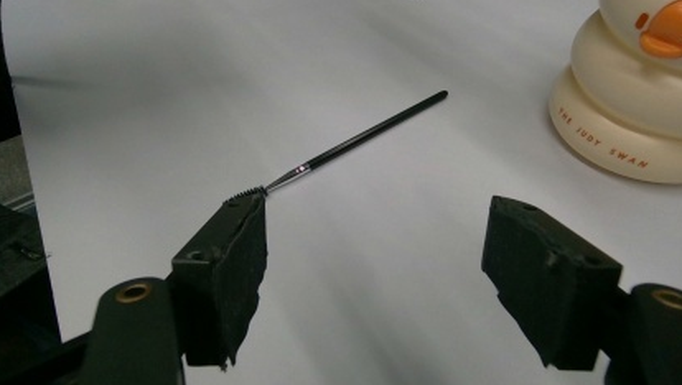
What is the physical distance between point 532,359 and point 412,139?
0.138 m

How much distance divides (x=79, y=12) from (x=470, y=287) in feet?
1.563

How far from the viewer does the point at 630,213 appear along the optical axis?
18.7cm

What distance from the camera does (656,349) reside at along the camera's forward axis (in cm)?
5.2

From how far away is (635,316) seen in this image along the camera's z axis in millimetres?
61

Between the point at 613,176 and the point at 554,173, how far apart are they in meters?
0.031

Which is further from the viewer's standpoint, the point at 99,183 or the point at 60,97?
the point at 60,97

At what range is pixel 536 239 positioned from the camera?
0.256 feet

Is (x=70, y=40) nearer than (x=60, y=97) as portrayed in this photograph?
No

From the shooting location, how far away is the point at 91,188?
23.1 centimetres

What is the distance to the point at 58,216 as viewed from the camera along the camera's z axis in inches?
8.59

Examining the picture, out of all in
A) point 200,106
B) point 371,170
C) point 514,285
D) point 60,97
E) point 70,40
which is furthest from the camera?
point 70,40

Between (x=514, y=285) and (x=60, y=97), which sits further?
(x=60, y=97)

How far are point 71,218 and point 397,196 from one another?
19.9 cm

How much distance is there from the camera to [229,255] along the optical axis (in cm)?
7.3

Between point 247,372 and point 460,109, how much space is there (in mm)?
204

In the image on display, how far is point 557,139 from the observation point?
221mm

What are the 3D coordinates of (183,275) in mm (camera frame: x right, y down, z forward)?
(-30, 16, 67)

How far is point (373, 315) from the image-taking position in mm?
167

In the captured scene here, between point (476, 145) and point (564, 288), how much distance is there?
6.58 inches

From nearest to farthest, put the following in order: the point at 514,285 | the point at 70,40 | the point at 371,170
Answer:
the point at 514,285, the point at 371,170, the point at 70,40

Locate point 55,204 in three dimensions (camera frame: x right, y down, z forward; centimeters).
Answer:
(-18.1, 0.8, 22.4)

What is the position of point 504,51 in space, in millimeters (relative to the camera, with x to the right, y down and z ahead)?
(129, -111, 280)
